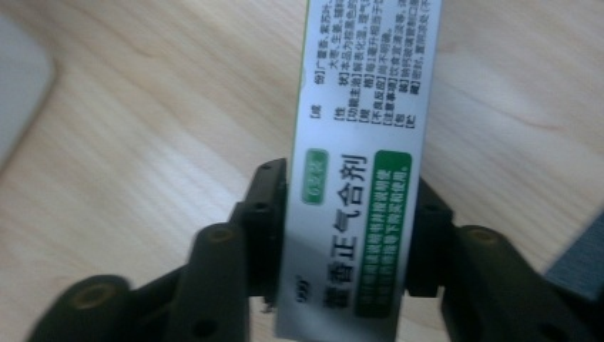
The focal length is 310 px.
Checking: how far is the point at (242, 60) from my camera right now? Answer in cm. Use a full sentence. The camera is separated from the point at (242, 60) by 15.5 cm.
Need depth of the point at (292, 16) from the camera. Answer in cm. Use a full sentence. The estimated depth of the point at (292, 16) from the camera is 15.2 cm.
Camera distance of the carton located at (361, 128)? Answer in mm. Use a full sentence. The carton located at (361, 128) appears at a camera distance of 72 mm.
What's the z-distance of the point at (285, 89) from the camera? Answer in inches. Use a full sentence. The camera sees the point at (285, 89) at a depth of 6.1 in.
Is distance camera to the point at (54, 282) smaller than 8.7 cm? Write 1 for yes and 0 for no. 0
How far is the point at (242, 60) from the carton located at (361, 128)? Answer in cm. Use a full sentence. Measured in 3D, the distance from the point at (242, 60) to the carton located at (361, 128) is 10.4 cm.
